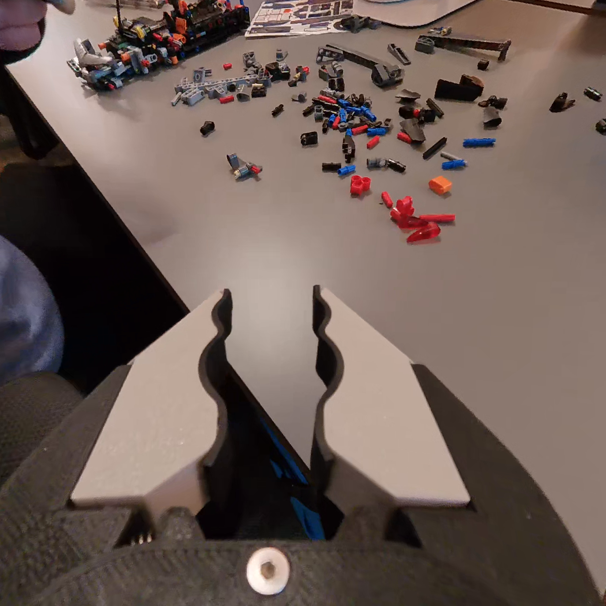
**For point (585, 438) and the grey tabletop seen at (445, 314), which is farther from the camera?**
That would be the grey tabletop seen at (445, 314).

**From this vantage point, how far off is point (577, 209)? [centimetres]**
About 26.7 cm from the camera.

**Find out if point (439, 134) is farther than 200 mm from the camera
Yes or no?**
Yes.

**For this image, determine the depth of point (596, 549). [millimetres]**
It's about 144 mm away.

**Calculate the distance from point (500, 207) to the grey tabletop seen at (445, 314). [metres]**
approx 0.109 m

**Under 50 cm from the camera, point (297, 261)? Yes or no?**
Yes.

